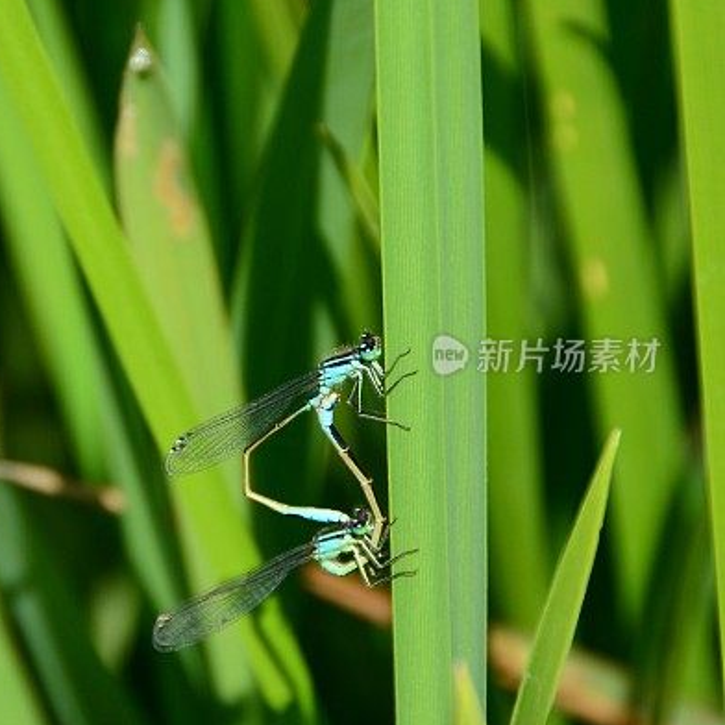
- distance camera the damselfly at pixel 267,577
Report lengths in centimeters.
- 20.7 cm.
